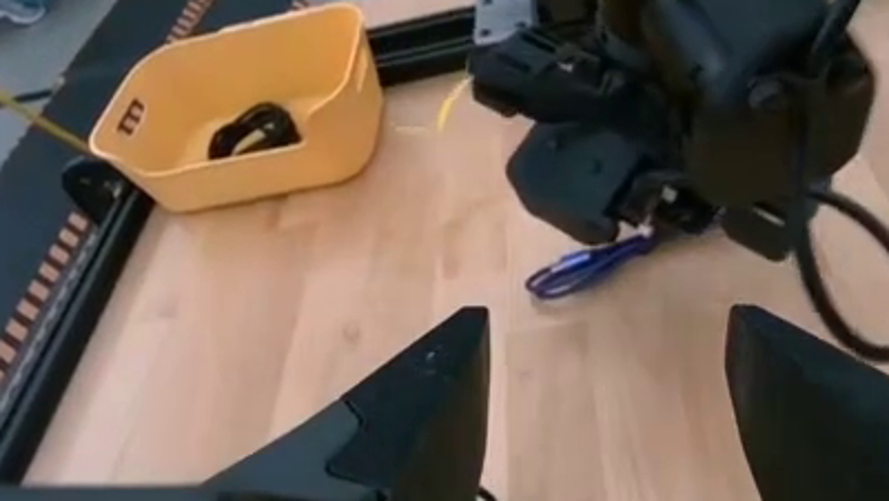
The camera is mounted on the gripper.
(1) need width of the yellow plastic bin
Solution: about 8.4 inches
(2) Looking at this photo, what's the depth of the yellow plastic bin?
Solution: about 23.7 inches
